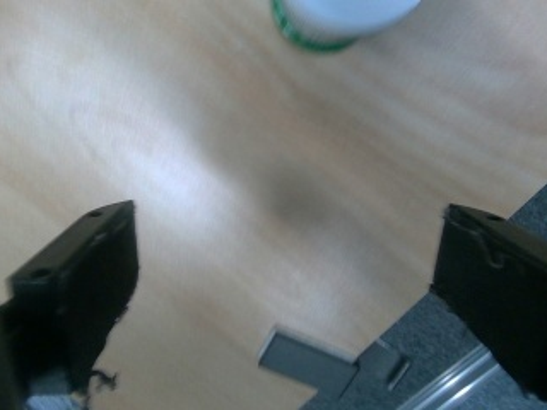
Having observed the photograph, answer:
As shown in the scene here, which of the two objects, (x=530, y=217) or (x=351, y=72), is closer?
(x=351, y=72)

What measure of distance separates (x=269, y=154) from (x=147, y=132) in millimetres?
50

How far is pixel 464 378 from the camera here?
921 millimetres

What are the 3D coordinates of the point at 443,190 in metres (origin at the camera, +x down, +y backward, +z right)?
(-0.006, -0.160, 0.071)

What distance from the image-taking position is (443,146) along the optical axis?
154 millimetres

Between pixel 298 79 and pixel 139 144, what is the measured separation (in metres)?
0.07

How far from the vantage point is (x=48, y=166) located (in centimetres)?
15.1

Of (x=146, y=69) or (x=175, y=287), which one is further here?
(x=175, y=287)

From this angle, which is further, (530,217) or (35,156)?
(530,217)

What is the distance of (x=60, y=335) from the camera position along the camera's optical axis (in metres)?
0.06

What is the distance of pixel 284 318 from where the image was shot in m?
0.17

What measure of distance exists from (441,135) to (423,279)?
64mm

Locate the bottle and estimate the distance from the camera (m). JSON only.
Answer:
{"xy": [341, 19], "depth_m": 0.097}

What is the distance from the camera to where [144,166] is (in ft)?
0.50

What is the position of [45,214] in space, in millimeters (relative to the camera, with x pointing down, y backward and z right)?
(4, -157, -101)

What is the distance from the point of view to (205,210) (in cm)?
15.9

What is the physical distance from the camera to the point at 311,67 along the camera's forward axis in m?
0.14

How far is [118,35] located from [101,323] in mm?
113
